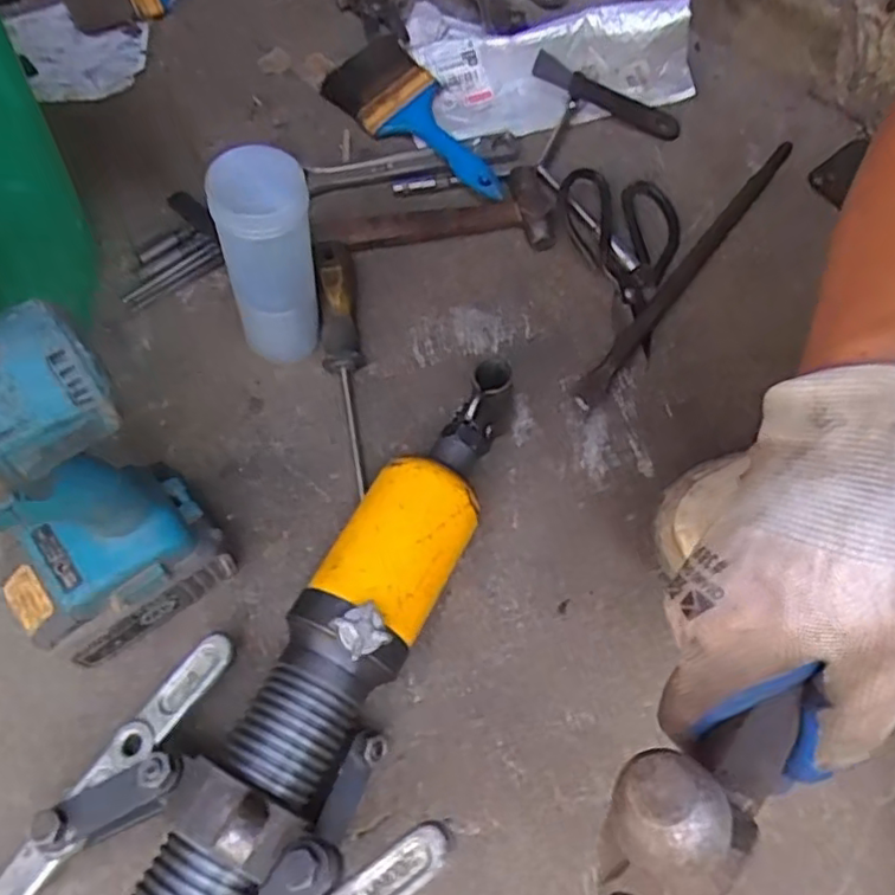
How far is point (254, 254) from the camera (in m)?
0.454
